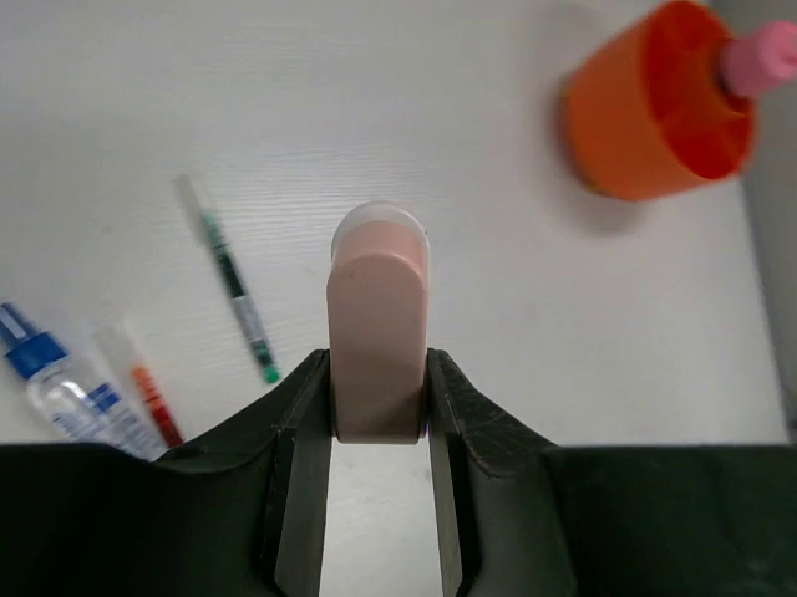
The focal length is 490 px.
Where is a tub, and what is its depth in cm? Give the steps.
Position in the image: (624, 124)
Endpoints: (625, 30), (682, 190)
Span in pixels = √((682 - 625)² + (190 - 30)²) = 170 px
Actual span ≈ 13.4 cm
Distance = focal length · actual span / span in pixels = 490 · 13.4 / 170 = 38.6 cm
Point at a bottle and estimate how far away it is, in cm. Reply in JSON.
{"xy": [64, 387], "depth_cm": 25.1}
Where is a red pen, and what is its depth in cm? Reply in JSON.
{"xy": [147, 392], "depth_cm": 28.0}
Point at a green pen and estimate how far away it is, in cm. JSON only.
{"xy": [237, 294], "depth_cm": 30.7}
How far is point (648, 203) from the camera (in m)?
0.49
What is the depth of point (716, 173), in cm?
40.5
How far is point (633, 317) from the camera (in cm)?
46.9
